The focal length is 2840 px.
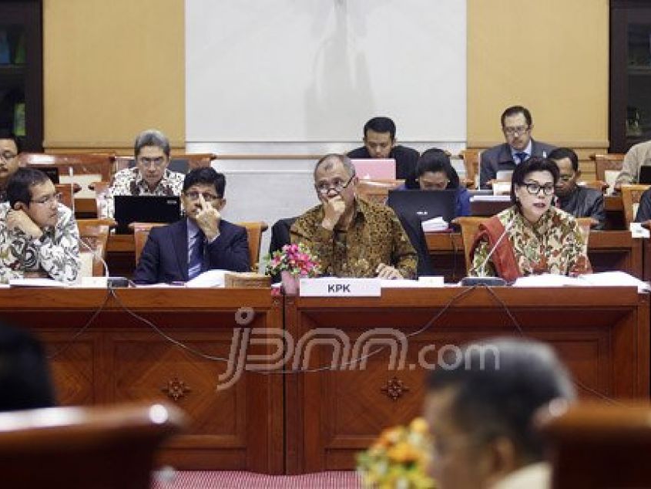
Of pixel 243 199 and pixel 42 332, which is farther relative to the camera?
pixel 243 199

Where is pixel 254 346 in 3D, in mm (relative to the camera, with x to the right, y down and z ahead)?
(-245, 353, 9828)

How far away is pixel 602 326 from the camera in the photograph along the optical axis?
985cm

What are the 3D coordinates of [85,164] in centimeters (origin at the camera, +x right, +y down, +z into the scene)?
(-149, -49, 1759)

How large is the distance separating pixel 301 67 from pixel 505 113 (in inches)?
103

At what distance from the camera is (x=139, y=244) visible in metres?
12.3

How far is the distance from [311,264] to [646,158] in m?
7.99

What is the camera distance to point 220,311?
385 inches

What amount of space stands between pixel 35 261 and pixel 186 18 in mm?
8812

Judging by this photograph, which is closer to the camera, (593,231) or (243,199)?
(593,231)

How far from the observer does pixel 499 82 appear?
19.9m

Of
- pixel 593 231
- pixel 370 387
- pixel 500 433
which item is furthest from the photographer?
pixel 593 231

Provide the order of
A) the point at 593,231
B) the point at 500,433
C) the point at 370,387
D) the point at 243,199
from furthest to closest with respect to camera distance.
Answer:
the point at 243,199
the point at 593,231
the point at 370,387
the point at 500,433

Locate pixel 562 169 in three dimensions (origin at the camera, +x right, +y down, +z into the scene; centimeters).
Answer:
(127, -40, 1516)

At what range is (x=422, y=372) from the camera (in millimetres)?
9850

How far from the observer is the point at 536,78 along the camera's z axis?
19.9 meters

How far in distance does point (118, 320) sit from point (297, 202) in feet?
31.8

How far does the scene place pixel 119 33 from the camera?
19893 millimetres

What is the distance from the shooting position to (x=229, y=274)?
1008 centimetres

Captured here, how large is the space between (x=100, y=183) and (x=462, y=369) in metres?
13.0

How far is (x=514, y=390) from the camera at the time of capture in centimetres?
282

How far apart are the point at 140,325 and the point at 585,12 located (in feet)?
34.5

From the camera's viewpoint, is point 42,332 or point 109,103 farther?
point 109,103
